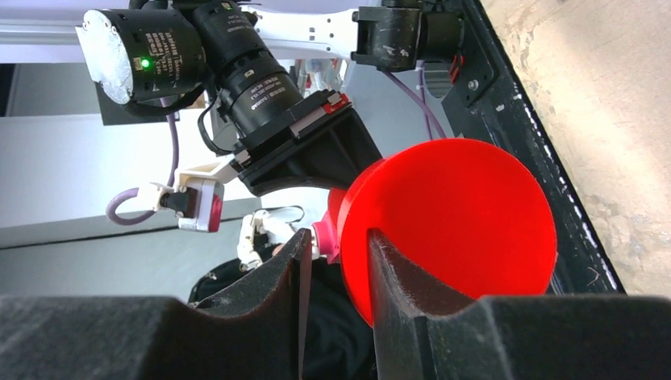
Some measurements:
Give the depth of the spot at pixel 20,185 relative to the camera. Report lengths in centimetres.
~237.2cm.

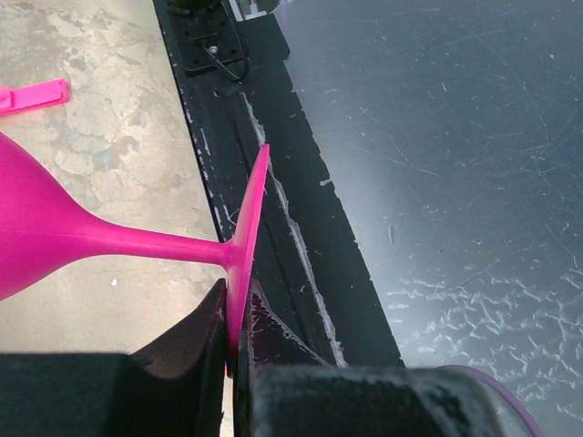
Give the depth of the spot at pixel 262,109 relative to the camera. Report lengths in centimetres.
~38.7cm.

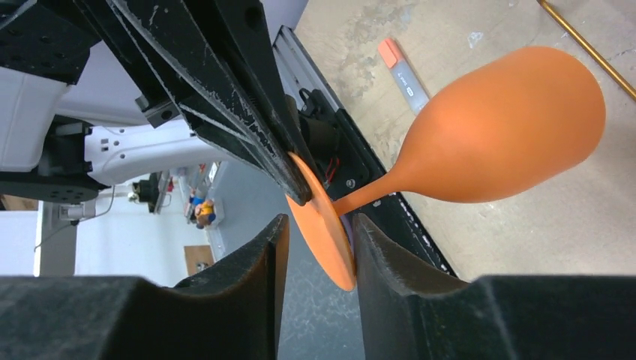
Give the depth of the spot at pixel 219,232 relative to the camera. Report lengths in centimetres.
~85.5cm.

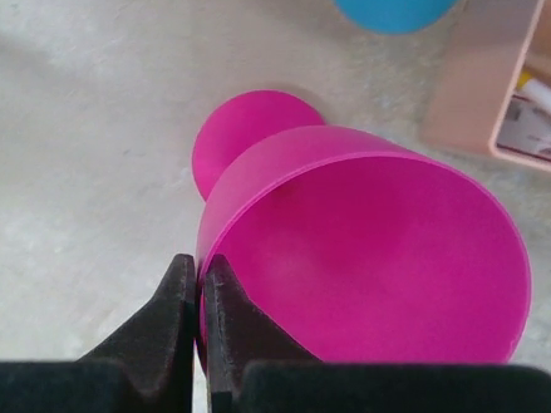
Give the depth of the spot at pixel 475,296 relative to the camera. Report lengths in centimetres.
~15.5cm.

